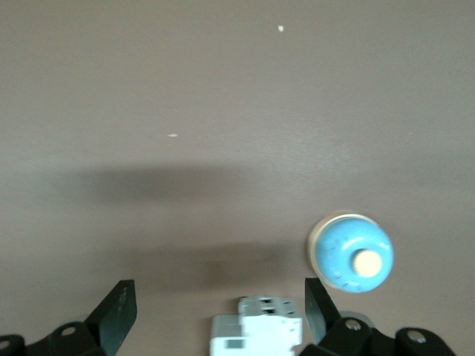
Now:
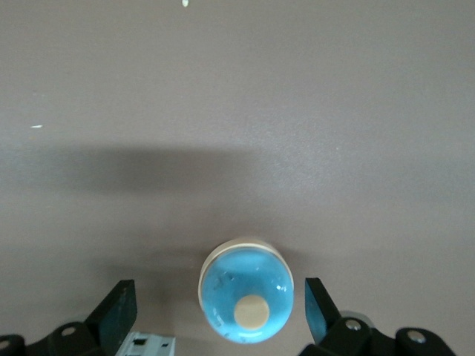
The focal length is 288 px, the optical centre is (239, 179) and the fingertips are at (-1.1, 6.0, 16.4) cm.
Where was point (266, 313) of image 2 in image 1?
[378, 262]
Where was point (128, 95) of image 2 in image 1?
[242, 105]
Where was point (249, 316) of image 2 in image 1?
[366, 265]
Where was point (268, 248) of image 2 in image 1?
[362, 217]
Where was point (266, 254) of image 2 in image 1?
[364, 220]
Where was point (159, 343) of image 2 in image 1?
[282, 301]
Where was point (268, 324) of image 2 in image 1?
[379, 272]
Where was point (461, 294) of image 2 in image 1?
out of view
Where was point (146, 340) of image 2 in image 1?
[271, 300]
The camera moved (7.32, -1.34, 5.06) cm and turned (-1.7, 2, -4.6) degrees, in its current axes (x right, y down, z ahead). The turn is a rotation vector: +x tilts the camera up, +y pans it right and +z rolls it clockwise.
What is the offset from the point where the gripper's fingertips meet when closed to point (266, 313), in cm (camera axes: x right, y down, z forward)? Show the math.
Match in image 1: (378, 262)
Lens distortion: small
With the camera's turn undone = (378, 262) rotated by (1.7, -2, 4.6) degrees = (358, 262)
Shift in x = 358 - 266 = 92 px
Pixels from centre = 358 - 239 = 119 px
Depth = (focal length × move right - pixels from centre × move ahead) / shift = (288 × 7.32 - 119 × 5.06) / 92 = (2108.16 - 602.14) / 92 = 1506.02 / 92 = 16.4 cm
Right of the camera = (x - centre x) × depth / focal length = (266 - 239) × 16.4 / 288 = 1.5 cm
Down from the camera = (y - centre y) × depth / focal length = (313 - 179) × 16.4 / 288 = 7.6 cm
Offset = (right, down, depth) - fingertips = (1.5, 7.6, 16.4) - (-1.1, 6.0, 16.4) = (2.6, 1.6, 0.0) cm
Would closing now pinch that exact spot? maybe
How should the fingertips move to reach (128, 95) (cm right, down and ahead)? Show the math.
Match in image 1: (242, 105)
Lens distortion: small
With the camera's turn undone = (242, 105) rotated by (1.7, -2, 4.6) degrees = (238, 96)
Shift in x = 238 - 128 = 110 px
Pixels from centre = 238 - 239 = -1 px
Depth = (focal length × move right - pixels from centre × move ahead) / shift = (288 × 7.32 - (-1) × 5.06) / 110 = (2108.16 - (-5.06)) / 110 = 2113.22 / 110 = 19.2 cm
Right of the camera = (x - centre x) × depth / focal length = (128 - 239) × 19.2 / 288 = -7.4 cm
Down from the camera = (y - centre y) × depth / focal length = (95 - 179) × 19.2 / 288 = -5.6 cm
Offset = (right, down, depth) - fingertips = (-7.4, -5.6, 19.2) - (-1.1, 6.0, 16.4) = (-6.3, -11.6, 2.8) cm
Would closing now pinch that exact spot? no
